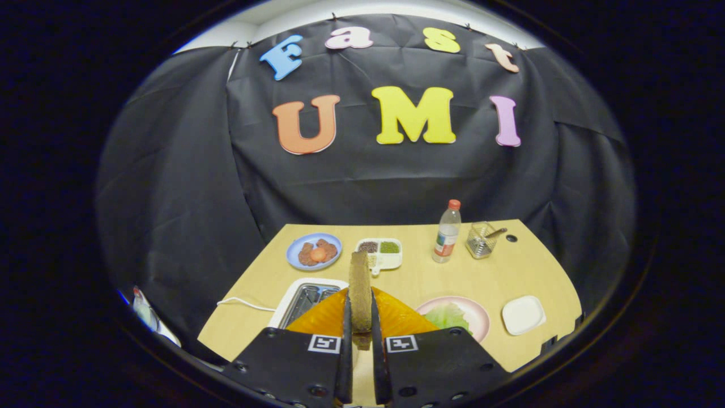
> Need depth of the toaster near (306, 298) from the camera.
About 28.1 cm.
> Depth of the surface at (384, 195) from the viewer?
About 85.4 cm.
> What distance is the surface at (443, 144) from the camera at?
About 73.9 cm.
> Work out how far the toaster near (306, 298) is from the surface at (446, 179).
About 79.1 cm.
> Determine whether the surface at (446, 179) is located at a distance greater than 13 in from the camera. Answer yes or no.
Yes.
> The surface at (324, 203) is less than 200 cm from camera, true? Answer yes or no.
Yes.
